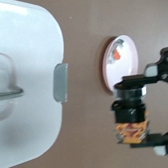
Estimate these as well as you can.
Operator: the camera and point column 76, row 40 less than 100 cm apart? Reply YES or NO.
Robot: YES
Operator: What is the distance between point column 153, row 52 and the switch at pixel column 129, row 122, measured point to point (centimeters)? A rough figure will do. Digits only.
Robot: 78
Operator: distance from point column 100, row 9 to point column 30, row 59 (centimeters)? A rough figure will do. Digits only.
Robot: 42
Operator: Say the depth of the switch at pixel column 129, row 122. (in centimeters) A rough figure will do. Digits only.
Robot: 32
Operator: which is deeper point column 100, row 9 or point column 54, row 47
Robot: point column 100, row 9
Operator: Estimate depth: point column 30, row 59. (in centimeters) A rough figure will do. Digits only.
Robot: 41
